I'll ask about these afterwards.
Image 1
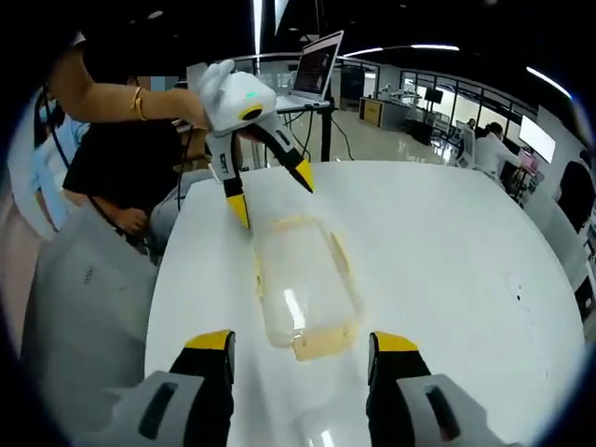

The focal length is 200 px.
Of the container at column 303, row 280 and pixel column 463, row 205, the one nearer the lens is the container at column 303, row 280.
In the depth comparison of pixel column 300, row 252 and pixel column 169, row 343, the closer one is pixel column 169, row 343.
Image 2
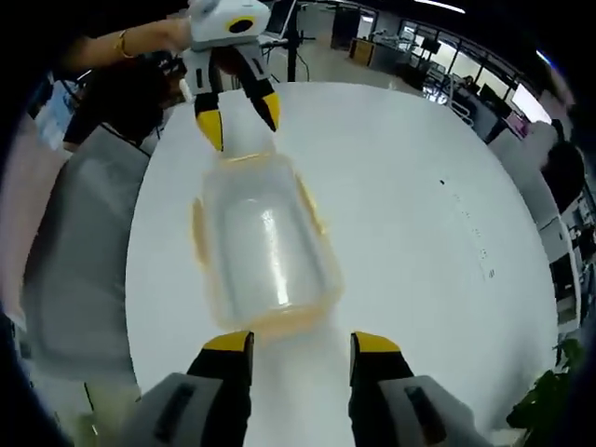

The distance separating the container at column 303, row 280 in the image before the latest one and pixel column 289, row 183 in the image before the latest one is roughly 243 millimetres.
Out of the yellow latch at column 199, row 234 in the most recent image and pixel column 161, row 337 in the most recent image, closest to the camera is pixel column 161, row 337 in the most recent image.
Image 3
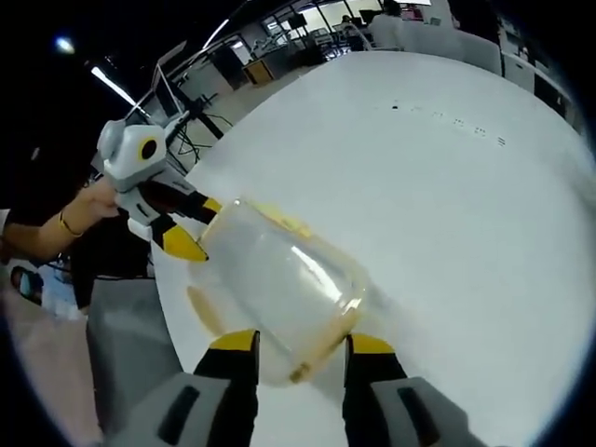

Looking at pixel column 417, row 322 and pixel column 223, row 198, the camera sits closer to pixel column 417, row 322.
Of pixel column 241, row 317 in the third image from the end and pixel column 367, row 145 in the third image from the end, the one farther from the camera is pixel column 367, row 145 in the third image from the end.
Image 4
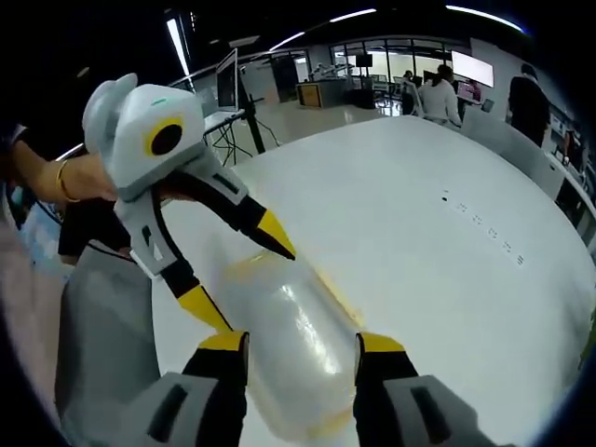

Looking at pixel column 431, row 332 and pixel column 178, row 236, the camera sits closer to pixel column 431, row 332.
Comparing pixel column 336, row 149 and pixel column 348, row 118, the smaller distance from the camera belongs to pixel column 336, row 149.
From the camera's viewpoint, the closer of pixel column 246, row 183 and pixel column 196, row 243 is pixel column 196, row 243.
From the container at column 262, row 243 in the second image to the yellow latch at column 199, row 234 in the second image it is 92 millimetres.
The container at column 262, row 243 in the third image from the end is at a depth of 241 millimetres.
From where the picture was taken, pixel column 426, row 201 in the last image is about 322 millimetres away.
